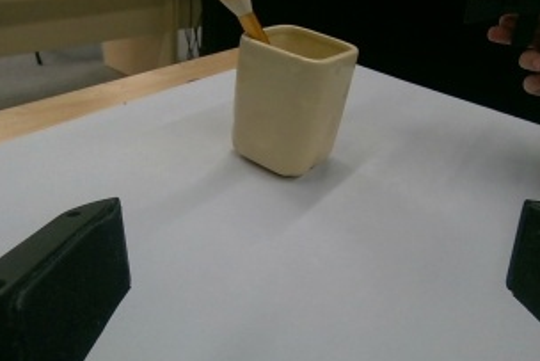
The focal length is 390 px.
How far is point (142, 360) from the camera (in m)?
0.206
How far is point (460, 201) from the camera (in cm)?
37.1
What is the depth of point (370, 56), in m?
1.068
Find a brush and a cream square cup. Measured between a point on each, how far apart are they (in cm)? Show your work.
Brush: pixel (242, 13), depth ≈ 30.4 cm
Cream square cup: pixel (293, 72), depth ≈ 29.6 cm
Gap in the image plane ≈ 6.4 cm
Depth gap = 30.4 - 29.6 = 0.8 cm
Straight-line distance = sqrt(gap in the image plane^2 + depth gap^2) = sqrt(6.4^2 + 0.8^2) = 6.4 cm
